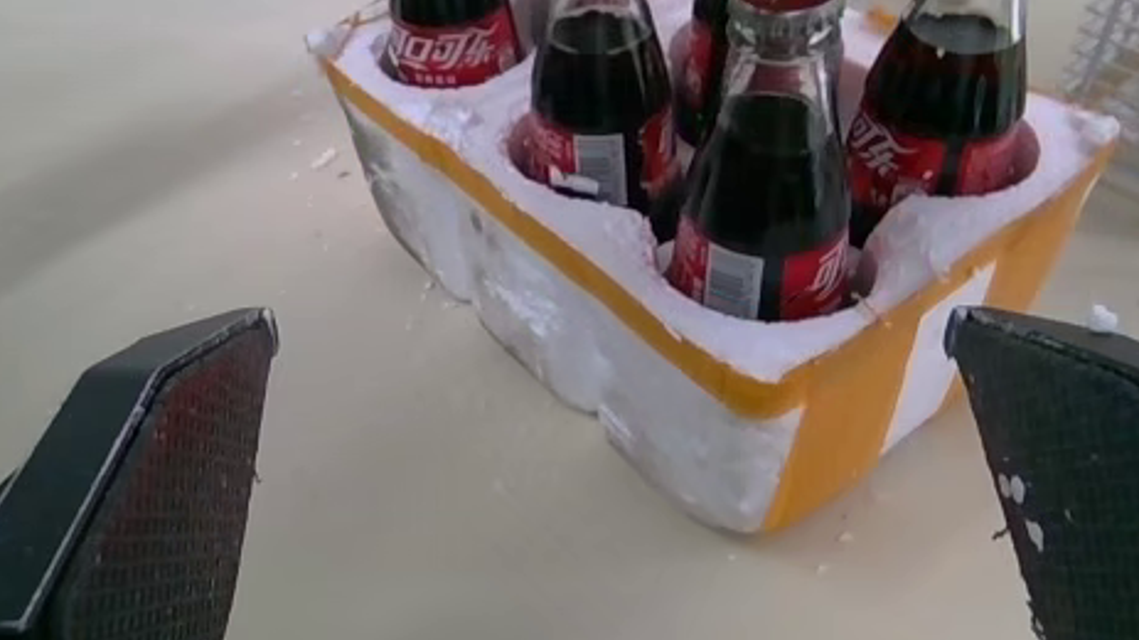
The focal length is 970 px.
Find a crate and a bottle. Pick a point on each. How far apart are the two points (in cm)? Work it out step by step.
Crate: at (749, 419), depth: about 26.4 cm
Bottle: at (936, 131), depth: about 29.4 cm
Gap across the image: about 10.6 cm
Depth gap = 29.4 - 26.4 = 3.0 cm
Straight-line distance = sqrt(gap across the image^2 + depth gap^2) = sqrt(10.6^2 + 3.0^2) = 11.0 cm
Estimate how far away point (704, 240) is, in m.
0.274
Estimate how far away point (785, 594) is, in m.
0.317
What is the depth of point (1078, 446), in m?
0.080
